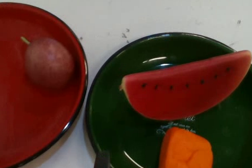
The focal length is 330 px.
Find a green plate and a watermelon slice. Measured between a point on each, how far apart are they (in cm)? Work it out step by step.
Green plate: pixel (110, 135), depth ≈ 41.0 cm
Watermelon slice: pixel (186, 88), depth ≈ 38.1 cm
Difference in the image plane ≈ 10.6 cm
Depth difference = 41.0 - 38.1 = 2.9 cm
Distance = √(difference in the image plane² + depth difference²) = √(10.6² + 2.9²) = 11.0 cm
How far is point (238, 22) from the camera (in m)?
0.489
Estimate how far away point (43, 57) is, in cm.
40.3
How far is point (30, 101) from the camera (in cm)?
44.0
